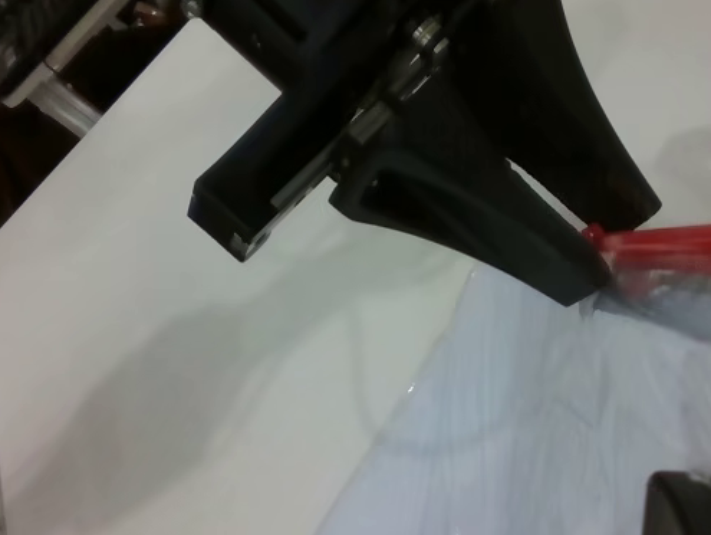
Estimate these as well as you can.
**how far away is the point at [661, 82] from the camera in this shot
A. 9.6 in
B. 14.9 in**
B

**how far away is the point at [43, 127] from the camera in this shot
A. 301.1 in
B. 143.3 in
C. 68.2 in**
C

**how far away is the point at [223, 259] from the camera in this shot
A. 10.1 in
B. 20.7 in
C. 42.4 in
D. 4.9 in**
B

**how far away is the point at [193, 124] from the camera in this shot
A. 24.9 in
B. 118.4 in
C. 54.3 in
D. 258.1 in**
A

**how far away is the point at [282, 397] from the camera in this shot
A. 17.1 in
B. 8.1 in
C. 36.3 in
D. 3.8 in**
A

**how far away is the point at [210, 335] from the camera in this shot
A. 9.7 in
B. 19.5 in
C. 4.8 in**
B

